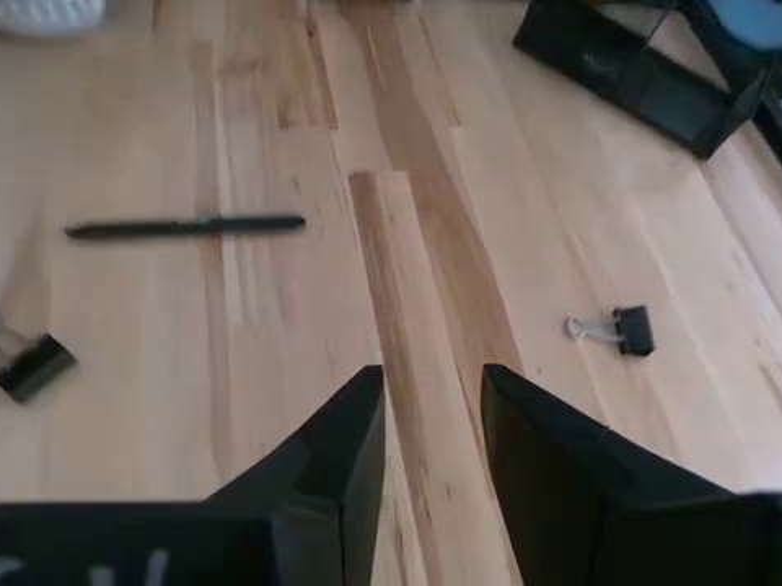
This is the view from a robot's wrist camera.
1. If we only count the gripper's forward direction, how far is the black metal binder clip at pixel (x=26, y=371) from the fingertips? [mm] Digits only.
133
2. How far would my fingertips travel in a straight line to get to the black pen at pixel (x=251, y=225)? [mm] Digits only.
251
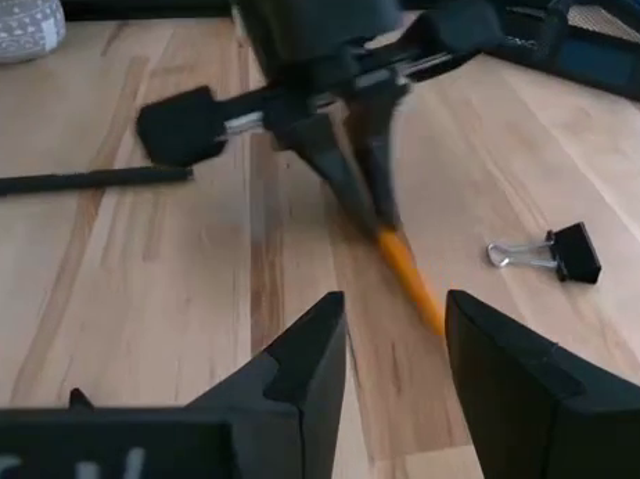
3. If we only count the gripper's forward direction, how far is the orange pencil at pixel (x=398, y=256) from the fingertips? [mm] Digits only.
122
